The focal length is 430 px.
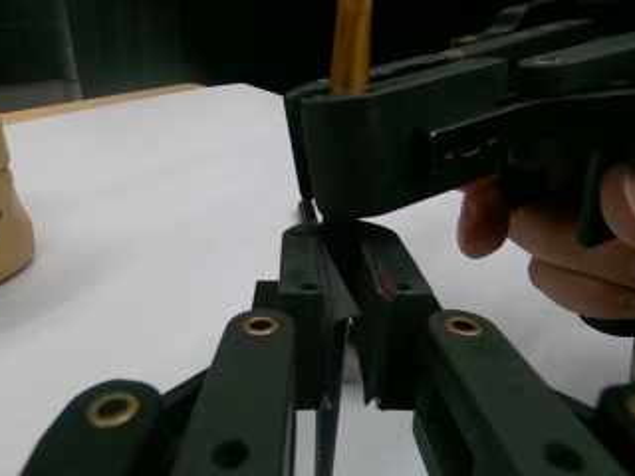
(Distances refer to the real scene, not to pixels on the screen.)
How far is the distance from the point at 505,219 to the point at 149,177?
0.274 meters

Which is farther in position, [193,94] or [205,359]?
[193,94]

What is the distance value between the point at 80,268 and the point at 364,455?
0.175 metres

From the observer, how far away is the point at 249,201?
31.7 centimetres

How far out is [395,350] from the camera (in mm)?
72

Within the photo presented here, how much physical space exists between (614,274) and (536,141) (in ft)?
0.234

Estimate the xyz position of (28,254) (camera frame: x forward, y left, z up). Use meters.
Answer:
(0.220, 0.154, -0.009)

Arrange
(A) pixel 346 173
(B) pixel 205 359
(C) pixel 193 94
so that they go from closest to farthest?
(A) pixel 346 173
(B) pixel 205 359
(C) pixel 193 94

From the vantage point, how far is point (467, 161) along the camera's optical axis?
85mm

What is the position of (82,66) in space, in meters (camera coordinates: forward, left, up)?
(1.574, 0.889, 0.649)

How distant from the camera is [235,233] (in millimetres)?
279

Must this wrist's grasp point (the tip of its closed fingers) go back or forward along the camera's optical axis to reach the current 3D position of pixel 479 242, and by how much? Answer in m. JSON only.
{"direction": "forward", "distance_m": 0.020}

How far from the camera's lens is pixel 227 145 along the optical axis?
1.321ft

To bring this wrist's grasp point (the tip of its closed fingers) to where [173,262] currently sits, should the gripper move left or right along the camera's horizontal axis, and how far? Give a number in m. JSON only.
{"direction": "left", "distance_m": 0.087}

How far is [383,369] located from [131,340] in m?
0.157

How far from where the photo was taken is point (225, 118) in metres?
0.471

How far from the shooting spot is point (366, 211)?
79mm

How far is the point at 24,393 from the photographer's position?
6.41 inches

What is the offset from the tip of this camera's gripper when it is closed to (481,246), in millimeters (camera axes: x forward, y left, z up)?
(21, -47, 5)

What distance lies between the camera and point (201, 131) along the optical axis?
0.424 m

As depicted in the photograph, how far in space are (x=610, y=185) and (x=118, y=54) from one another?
2.188m

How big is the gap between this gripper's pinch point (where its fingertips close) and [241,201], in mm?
213

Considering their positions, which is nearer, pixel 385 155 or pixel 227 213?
pixel 385 155

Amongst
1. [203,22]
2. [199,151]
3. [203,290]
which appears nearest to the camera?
[203,290]

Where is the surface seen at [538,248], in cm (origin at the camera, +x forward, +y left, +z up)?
(14.9, -7.4, -0.4)

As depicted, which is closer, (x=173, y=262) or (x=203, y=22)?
(x=173, y=262)
